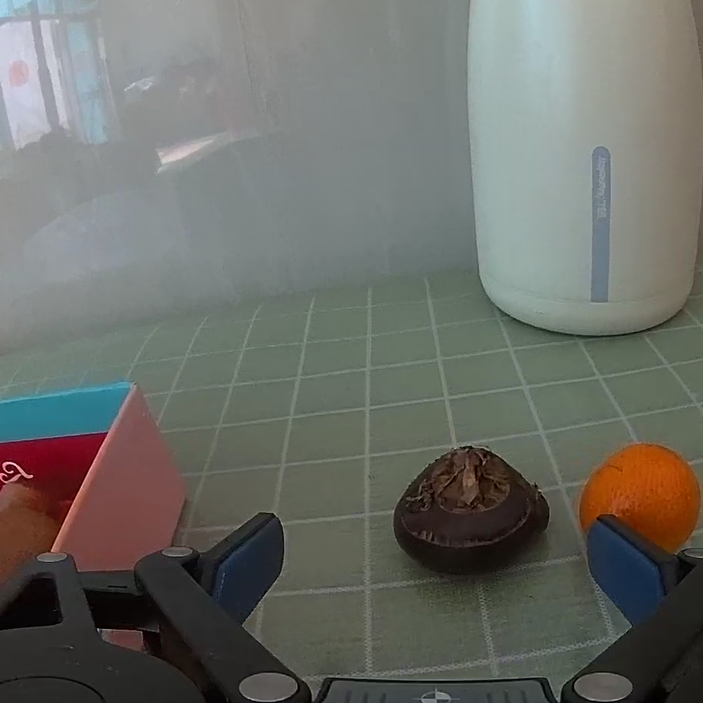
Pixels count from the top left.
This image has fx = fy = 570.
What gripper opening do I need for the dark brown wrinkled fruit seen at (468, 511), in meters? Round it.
Around 0.04 m, I'd say.
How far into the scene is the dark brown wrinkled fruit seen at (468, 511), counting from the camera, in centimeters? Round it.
I'd say 17 cm.
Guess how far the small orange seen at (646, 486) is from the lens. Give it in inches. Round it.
Close to 6 in.
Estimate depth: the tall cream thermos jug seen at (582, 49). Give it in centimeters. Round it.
Roughly 21 cm.
